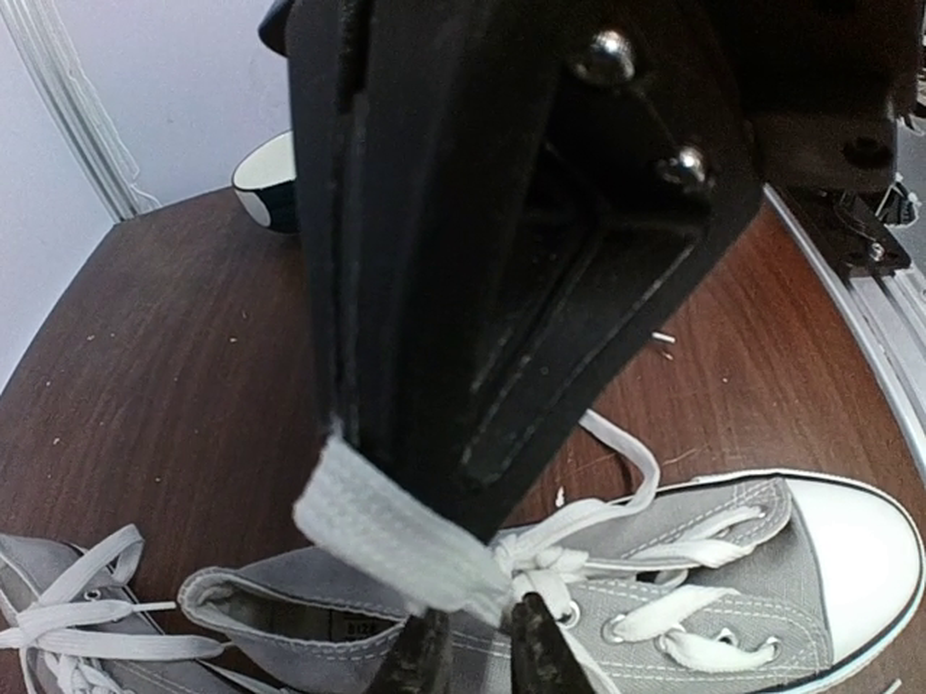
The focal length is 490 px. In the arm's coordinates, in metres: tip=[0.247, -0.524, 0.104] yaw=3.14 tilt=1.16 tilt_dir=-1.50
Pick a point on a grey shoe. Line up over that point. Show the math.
Grey shoe: at (815, 584)
Spot straight below the gripper: (481, 613)
Error right in the picture ≈ 0.097 m
Error up in the picture ≈ 0.003 m
Picture right, in the arm's axes = (cos(yaw), sin(yaw)) = (cos(3.14), sin(3.14)) = (-1.000, 0.002)
Picture up, in the arm's axes = (-sin(yaw), cos(yaw)) = (-0.002, -1.000)
Move = error right × picture right + error up × picture up = 0.097 × (-1.000, 0.002) + 0.003 × (-0.002, -1.000) = (-0.097, -0.003) m
Target = tip + move = (0.247, -0.524) + (-0.097, -0.003) = (0.150, -0.527) m
Length of the move = √((-0.097)² + (-0.003)²) = 0.097 m
Lined up before the move (within 0.02 m)? 0.097 ≥ 0.02, so no
